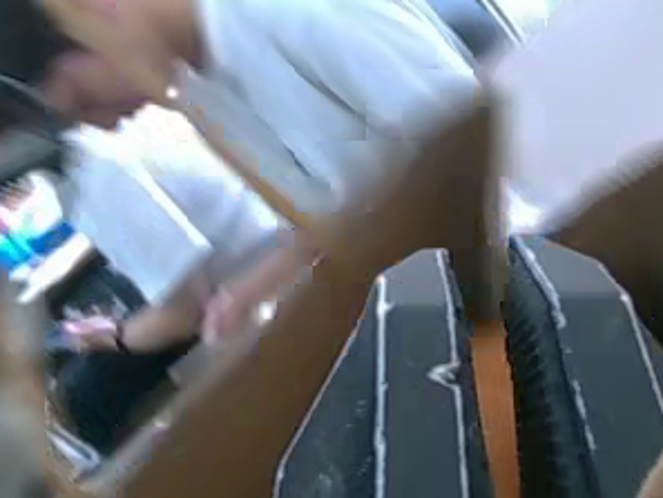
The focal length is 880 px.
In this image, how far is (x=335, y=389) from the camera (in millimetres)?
73

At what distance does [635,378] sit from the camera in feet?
0.21

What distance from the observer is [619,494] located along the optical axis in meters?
0.06

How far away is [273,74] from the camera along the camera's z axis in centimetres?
95.0

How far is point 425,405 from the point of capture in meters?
0.07

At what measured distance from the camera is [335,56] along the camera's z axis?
3.025ft
